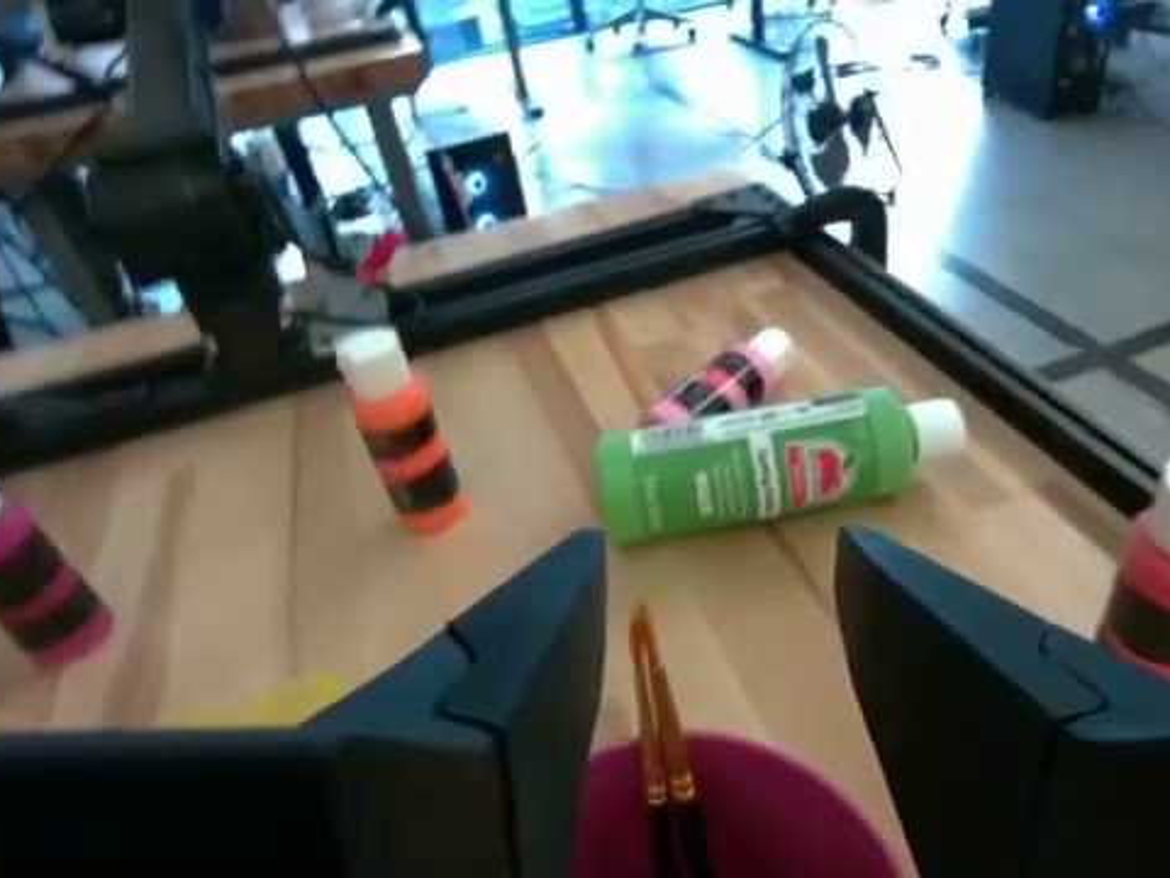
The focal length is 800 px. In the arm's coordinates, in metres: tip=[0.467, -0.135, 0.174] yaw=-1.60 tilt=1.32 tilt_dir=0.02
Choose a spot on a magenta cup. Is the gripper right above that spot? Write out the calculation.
Magenta cup: at (790, 830)
Spot straight below the gripper: (773, 770)
Offset right in the image ≈ 0.001 m
Offset up in the image ≈ -0.007 m
Image right, in the arm's axes = (cos(yaw), sin(yaw)) = (cos(-1.60), sin(-1.60)) = (-0.029, -1.000)
Image up, in the arm's axes = (-sin(yaw), cos(yaw)) = (1.000, -0.029)
Move = offset right · image right + offset up · image up = 0.001 · (-0.029, -1.000) + (-0.007) · (1.000, -0.029) = (-0.007, -0.001) m
Target = tip + move = (0.467, -0.135) + (-0.007, -0.001) = (0.460, -0.136) m
Length of the move = √((-0.007)² + (-0.001)²) = 0.007 m
Lined up (within 0.02 m)? 0.007 < 0.02, so yes
